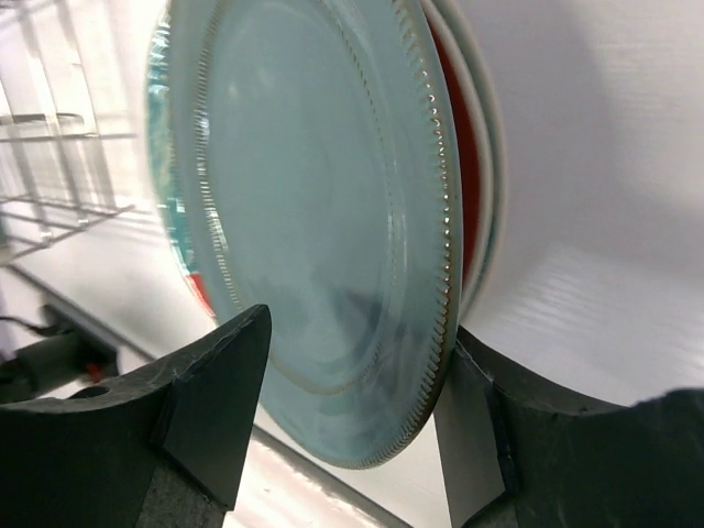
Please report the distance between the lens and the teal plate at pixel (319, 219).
7.1 inches
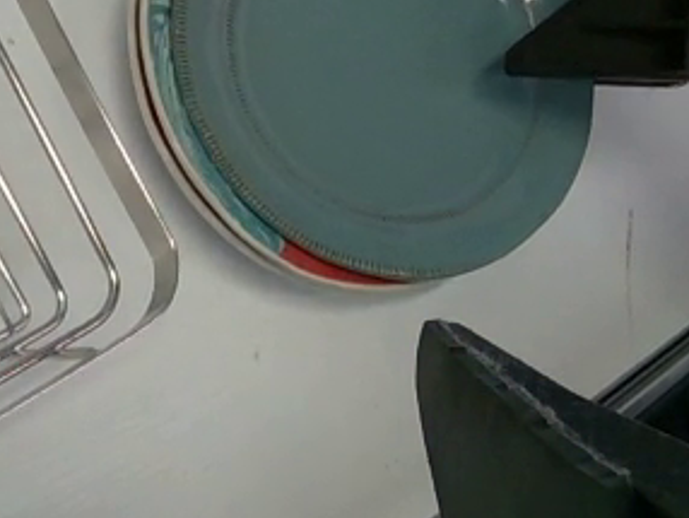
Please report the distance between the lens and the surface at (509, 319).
22.0 inches
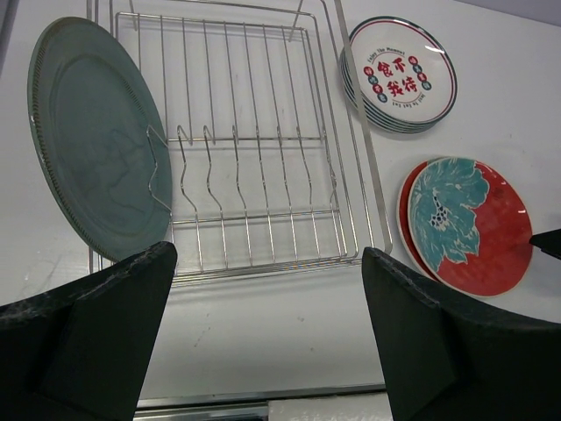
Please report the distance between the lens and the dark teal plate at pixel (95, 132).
11.4 inches
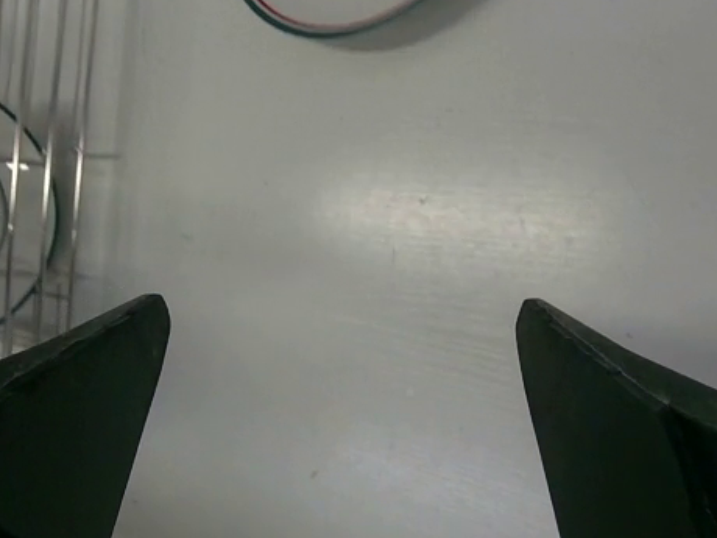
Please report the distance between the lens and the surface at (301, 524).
14.5 inches
